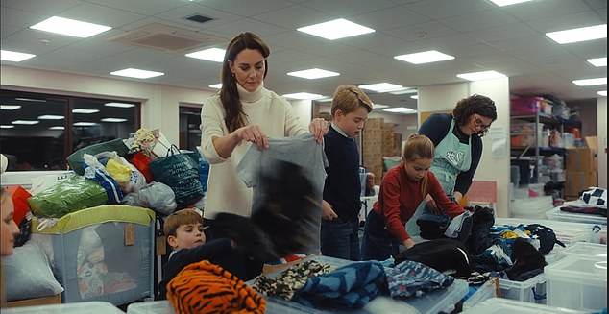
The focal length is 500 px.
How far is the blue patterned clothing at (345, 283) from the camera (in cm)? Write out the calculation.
Opposite edges: (292, 301), (384, 270)
Physical span: about 20.9 cm
Span in pixels = sqrt((384 - 292)^2 + (301 - 270)^2) = 97 px
Distance from the camera = focal length * physical span / span in pixels = 500 * 20.9 / 97 = 107.7 cm
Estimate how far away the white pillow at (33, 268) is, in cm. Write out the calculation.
Opposite edges: (4, 288), (63, 288)
Physical span: about 25.1 cm
Span in pixels = 63 - 4 = 59 px
Distance from the camera = focal length * physical span / span in pixels = 500 * 25.1 / 59 = 212.7 cm
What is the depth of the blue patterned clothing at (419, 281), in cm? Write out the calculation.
Opposite edges: (388, 290), (455, 278)
Physical span: about 16.1 cm
Span in pixels = sqrt((455 - 388)^2 + (290 - 278)^2) = 68 px
Distance from the camera = focal length * physical span / span in pixels = 500 * 16.1 / 68 = 118.4 cm
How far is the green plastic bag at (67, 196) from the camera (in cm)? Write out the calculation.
Opposite edges: (30, 208), (102, 187)
Physical span: about 37.3 cm
Span in pixels = sqrt((102 - 30)^2 + (208 - 187)^2) = 75 px
Distance from the camera = focal length * physical span / span in pixels = 500 * 37.3 / 75 = 248.7 cm
